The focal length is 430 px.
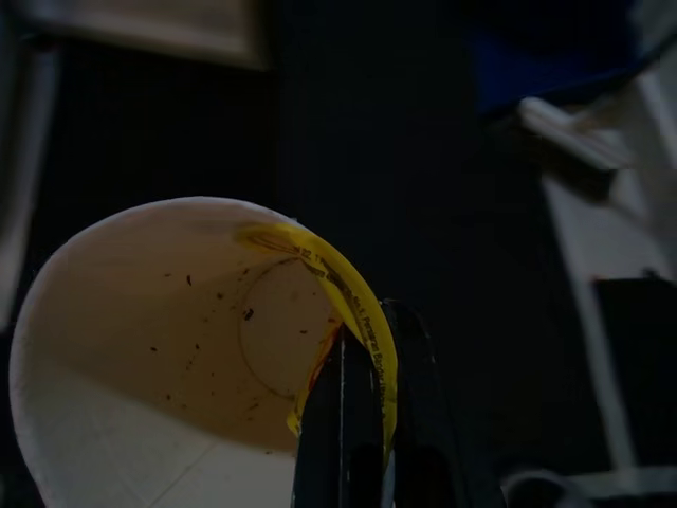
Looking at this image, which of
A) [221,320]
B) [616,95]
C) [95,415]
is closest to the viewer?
[95,415]

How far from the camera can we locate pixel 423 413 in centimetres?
6.7

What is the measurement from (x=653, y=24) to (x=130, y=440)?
40.56 inches

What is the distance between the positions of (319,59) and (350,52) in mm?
69

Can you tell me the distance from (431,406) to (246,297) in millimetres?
96

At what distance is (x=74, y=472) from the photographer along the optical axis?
3.61 inches

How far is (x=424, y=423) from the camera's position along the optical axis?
0.215 feet

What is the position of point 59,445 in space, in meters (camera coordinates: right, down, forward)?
(-0.059, 0.041, 0.091)

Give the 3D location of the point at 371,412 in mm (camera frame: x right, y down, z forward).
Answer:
(5, 25, 67)

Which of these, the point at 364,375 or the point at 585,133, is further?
the point at 585,133

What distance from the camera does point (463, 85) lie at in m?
0.888

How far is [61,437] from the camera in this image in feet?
0.302

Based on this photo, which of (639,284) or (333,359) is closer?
(333,359)

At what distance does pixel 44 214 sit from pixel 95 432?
852 mm

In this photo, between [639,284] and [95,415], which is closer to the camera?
[95,415]

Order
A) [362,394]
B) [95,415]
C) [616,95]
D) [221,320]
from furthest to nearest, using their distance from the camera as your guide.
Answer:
[616,95]
[221,320]
[95,415]
[362,394]

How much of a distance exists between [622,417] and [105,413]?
0.782 meters

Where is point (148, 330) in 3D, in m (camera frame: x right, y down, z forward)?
(-0.055, 0.023, 0.123)

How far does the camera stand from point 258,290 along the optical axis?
0.151m

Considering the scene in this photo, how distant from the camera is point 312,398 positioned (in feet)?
0.229

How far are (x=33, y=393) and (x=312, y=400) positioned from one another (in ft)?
0.201

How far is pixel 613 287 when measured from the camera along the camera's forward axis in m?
0.745

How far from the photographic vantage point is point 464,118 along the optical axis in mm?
861
